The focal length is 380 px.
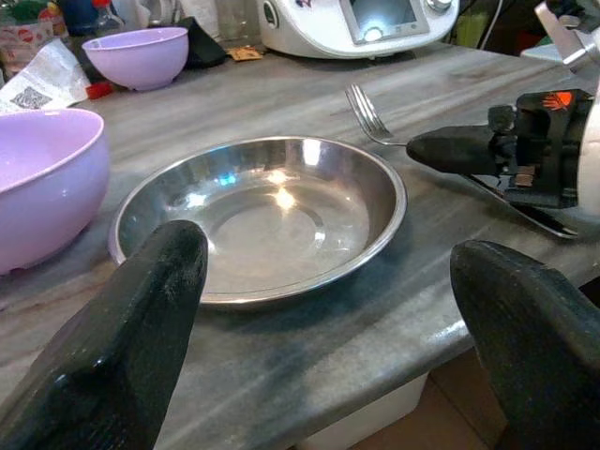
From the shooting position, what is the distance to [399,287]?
0.622 ft

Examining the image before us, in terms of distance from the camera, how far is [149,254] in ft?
0.255

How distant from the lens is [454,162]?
0.233m

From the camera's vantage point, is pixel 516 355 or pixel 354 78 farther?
pixel 354 78

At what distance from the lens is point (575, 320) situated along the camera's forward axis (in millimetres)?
62

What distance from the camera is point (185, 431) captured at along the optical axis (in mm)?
142

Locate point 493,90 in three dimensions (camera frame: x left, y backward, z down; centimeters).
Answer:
(-20.0, -40.1, -14.0)

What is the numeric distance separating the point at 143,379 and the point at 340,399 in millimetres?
104

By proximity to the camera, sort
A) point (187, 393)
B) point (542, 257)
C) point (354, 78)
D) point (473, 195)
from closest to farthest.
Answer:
1. point (187, 393)
2. point (542, 257)
3. point (473, 195)
4. point (354, 78)

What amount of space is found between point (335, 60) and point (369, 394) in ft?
1.660

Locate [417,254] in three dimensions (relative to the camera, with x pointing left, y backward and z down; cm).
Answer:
(-6.2, -20.7, 1.7)

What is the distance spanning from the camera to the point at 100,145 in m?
0.214

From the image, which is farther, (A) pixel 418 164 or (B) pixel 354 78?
(B) pixel 354 78

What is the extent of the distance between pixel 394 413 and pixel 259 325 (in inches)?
29.34

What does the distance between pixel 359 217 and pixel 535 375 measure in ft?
0.526

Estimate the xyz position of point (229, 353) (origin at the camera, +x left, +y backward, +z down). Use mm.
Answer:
(33, -168, 57)

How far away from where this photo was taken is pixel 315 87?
0.464 m

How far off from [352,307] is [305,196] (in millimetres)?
90

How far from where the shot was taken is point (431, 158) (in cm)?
24.5

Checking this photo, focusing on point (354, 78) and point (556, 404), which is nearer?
point (556, 404)

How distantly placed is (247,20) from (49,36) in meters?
0.308

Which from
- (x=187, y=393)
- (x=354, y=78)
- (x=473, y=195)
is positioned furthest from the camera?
(x=354, y=78)

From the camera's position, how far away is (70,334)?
5.9 centimetres
